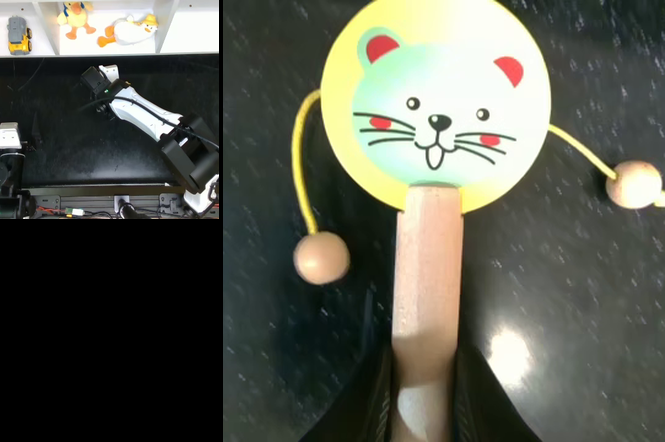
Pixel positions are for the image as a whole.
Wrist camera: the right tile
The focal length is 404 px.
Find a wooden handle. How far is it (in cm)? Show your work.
Pixel: (428, 283)
Endpoints: (392, 312), (457, 316)
Apparent span = sqrt((457 - 392)^2 + (316 - 312)^2) = 65 px
True span ≈ 1.4 cm
Distance = focal length * true span / apparent span = 404 * 1.4 / 65 = 8.7 cm
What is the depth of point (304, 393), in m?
0.097
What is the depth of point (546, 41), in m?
0.099
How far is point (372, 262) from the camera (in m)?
0.098
